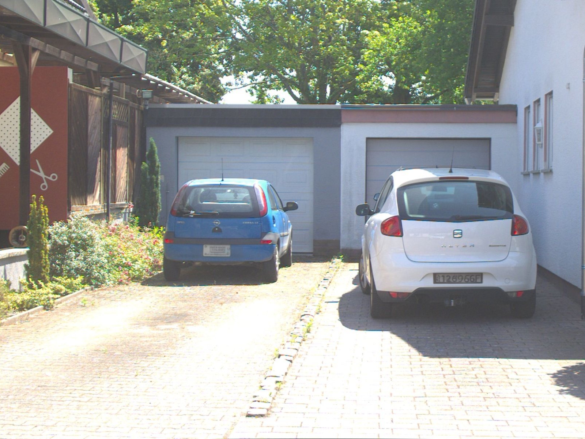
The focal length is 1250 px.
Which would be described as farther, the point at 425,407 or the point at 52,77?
the point at 52,77

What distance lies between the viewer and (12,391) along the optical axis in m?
9.20

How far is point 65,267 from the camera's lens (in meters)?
16.4

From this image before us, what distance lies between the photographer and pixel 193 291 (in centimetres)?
1645

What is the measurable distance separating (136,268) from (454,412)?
1015 centimetres

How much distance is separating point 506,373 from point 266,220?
781 centimetres

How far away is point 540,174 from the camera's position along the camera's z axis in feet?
64.4

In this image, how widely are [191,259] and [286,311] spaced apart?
3.25m

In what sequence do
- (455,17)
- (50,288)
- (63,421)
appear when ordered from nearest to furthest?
(63,421), (50,288), (455,17)

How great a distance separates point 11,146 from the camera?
57.4ft

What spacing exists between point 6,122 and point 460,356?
903cm

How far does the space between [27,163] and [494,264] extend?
763 cm

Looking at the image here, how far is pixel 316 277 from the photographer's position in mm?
18591

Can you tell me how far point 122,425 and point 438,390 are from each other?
7.96ft

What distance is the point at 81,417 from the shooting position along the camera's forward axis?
8.24 metres

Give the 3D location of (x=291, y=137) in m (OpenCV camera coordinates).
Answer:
(-0.02, -1.45, 22.32)

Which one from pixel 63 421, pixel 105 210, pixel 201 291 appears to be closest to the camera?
pixel 63 421

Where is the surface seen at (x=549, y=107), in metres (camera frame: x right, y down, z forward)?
(3.91, -1.70, 19.02)

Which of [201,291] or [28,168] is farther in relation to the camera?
[28,168]

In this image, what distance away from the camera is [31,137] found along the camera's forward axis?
51.9 ft

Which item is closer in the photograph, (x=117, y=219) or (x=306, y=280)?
(x=306, y=280)

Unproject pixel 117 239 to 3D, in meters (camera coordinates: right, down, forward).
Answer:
(-2.49, 0.28, 17.83)

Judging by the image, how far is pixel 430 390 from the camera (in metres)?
9.35
